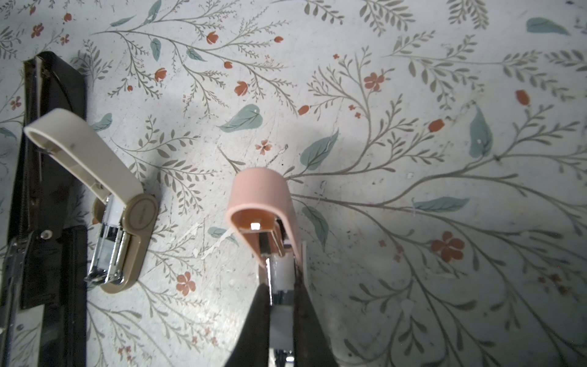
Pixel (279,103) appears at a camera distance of 6.0 in.
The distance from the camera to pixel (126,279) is 5.4 in.
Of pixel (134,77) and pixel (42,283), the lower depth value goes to pixel (42,283).
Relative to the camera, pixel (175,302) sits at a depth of 5.4 in.
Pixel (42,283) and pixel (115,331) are 2.1 in apart.
